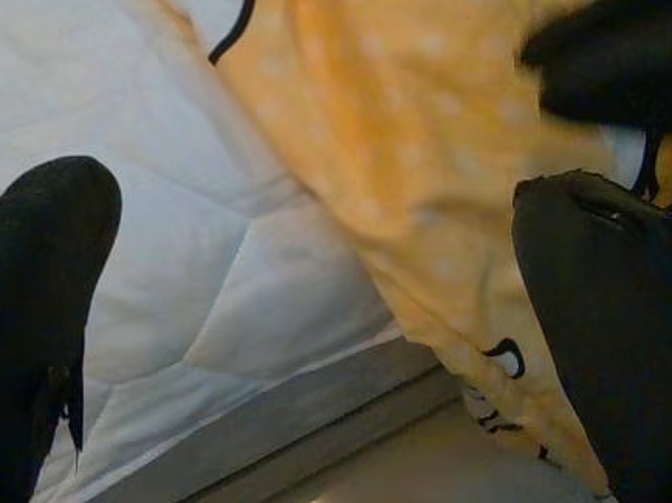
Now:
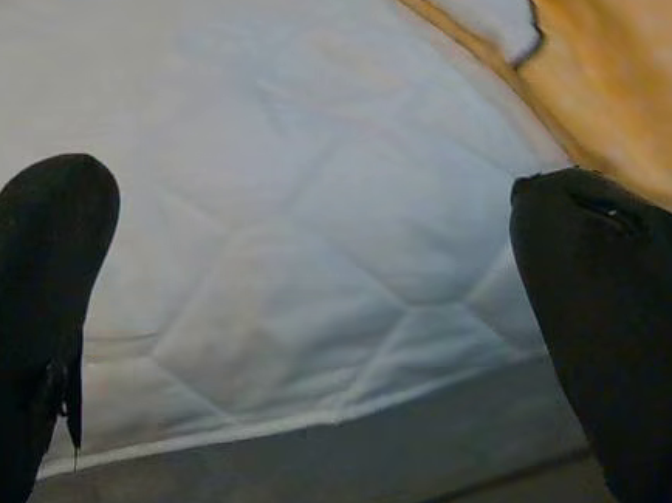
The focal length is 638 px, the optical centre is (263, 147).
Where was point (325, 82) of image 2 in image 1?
[1, 98]
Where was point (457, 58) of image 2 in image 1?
[164, 37]
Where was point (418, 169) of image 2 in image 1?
hidden
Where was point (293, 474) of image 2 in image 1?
out of view
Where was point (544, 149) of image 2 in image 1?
[258, 164]
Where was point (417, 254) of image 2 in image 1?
[108, 328]
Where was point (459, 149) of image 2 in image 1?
[152, 181]
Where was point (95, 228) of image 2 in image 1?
on the gripper
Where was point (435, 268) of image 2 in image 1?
[135, 338]
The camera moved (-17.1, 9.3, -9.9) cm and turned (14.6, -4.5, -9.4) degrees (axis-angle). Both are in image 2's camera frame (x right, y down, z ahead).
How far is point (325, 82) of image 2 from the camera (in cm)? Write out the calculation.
Same point in image 1: (1, 98)
Lens distortion: small
Without the rotation = (1, 98) rotated by (-14.6, 4.5, 9.4) degrees = (55, 223)
Shift in x = 55 - 325 = -270 px
Pixels from centre = 55 - 263 = -208 px
Depth = (focal length * move right - pixels from centre * move ahead) / shift = (638 * (-17.1) - (-208) * (-9.9)) / (-270) = (-10909.8 - 2059.2) / (-270) = -12969 / (-270) = 48.0 cm
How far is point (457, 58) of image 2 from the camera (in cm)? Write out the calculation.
Same point in image 1: (164, 37)
Lens distortion: small
Without the rotation = (164, 37) rotated by (-14.6, 4.5, 9.4) degrees = (221, 190)
Shift in x = 221 - 457 = -236 px
Pixels from centre = 221 - 263 = -42 px
Depth = (focal length * move right - pixels from centre * move ahead) / shift = (638 * (-17.1) - (-42) * (-9.9)) / (-236) = (-10909.8 - 415.8) / (-236) = -11325.6 / (-236) = 48.0 cm
